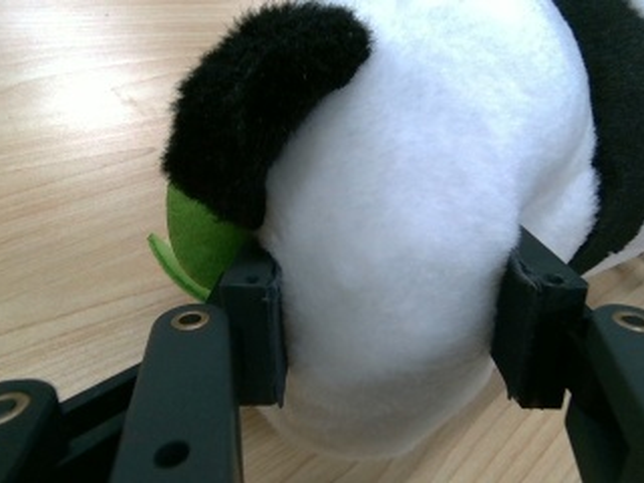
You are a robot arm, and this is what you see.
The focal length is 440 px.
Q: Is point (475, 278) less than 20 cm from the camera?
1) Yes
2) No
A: 1) Yes
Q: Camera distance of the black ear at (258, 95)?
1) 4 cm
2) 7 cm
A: 2) 7 cm
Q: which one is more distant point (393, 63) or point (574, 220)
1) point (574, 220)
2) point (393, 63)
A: 1) point (574, 220)
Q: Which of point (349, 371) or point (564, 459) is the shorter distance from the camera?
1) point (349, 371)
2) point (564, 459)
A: 1) point (349, 371)
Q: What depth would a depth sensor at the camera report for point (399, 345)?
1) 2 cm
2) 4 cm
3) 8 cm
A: 3) 8 cm
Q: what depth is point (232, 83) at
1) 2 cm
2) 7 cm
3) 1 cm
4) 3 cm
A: 2) 7 cm
